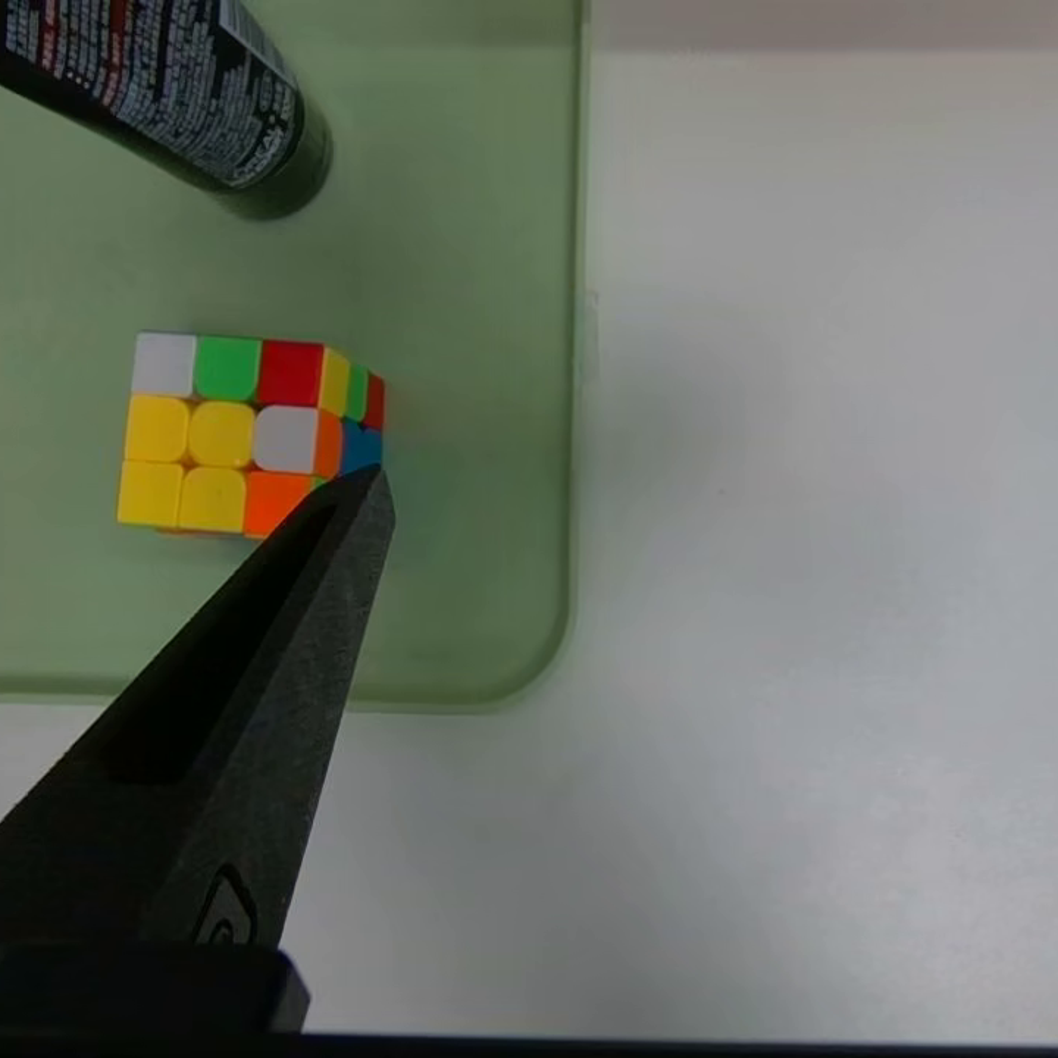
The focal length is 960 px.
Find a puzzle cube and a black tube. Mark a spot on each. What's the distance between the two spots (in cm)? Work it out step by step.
Puzzle cube: at (254, 413), depth ~ 26.7 cm
Black tube: at (163, 71), depth ~ 24.6 cm
Offset across the image ~ 8.8 cm
Depth offset = 26.7 - 24.6 = 2.1 cm
Distance = sqrt(offset across the image**2 + depth offset**2) = sqrt(8.8**2 + 2.1**2) = 9.0 cm
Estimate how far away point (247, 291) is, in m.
0.325
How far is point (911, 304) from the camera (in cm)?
32.1
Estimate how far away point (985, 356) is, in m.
0.319
